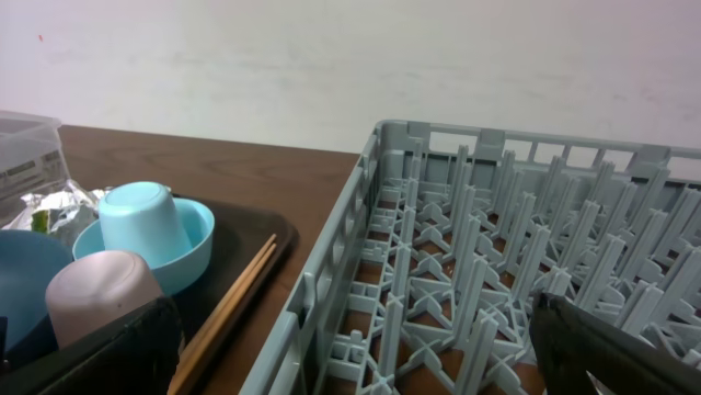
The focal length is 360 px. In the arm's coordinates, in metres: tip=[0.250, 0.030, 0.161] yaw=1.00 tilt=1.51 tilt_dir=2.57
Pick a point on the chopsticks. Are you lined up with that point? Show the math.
Chopsticks: pixel (236, 296)
Going straight down, the gripper lands: below the image
Gap right in the image ≈ -0.097 m
Gap up in the image ≈ 0.161 m
Image right, in the arm's axes = (cos(yaw), sin(yaw)) = (cos(1.00), sin(1.00)) = (0.540, 0.841)
Image up, in the arm's axes = (-sin(yaw), cos(yaw)) = (-0.841, 0.540)
Move = gap right × image right + gap up × image up = -0.097 × (0.540, 0.841) + 0.161 × (-0.841, 0.540) = (-0.188, 0.005) m
Target = tip + move = (0.250, 0.030) + (-0.188, 0.005) = (0.062, 0.035) m
Distance to move = √((-0.188)² + 0.005²) = 0.188 m
Lined up (within 0.02 m)? 0.188 ≥ 0.02, so no
